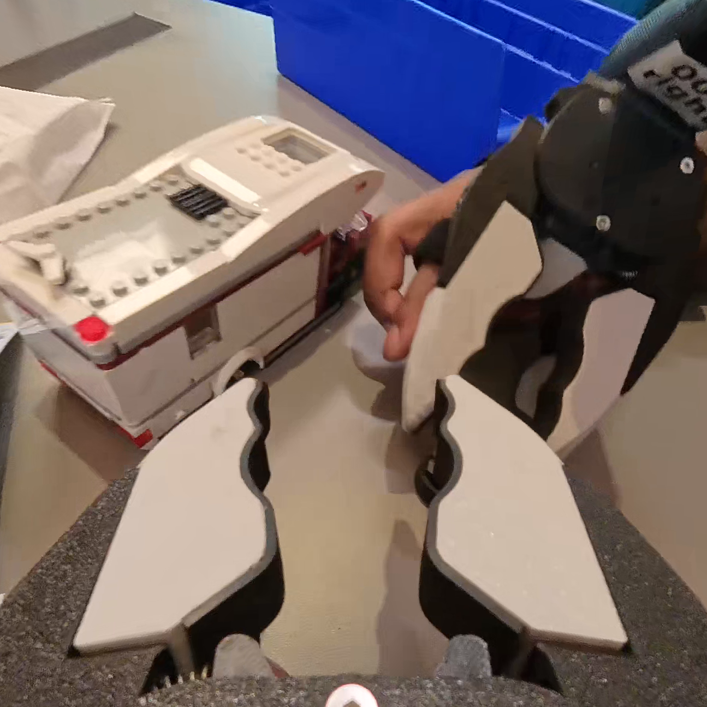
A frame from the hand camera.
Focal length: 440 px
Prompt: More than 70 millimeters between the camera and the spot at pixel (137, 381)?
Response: yes

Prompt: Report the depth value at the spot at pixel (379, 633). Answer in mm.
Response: That's 151 millimeters.

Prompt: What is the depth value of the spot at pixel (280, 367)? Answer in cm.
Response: 23.3 centimeters or so.

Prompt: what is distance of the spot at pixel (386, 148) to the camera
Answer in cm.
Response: Around 42.9 centimeters.

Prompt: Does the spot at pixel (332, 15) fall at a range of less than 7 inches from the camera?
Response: no

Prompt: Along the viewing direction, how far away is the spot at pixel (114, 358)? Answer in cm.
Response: Estimated at 14.5 centimeters.

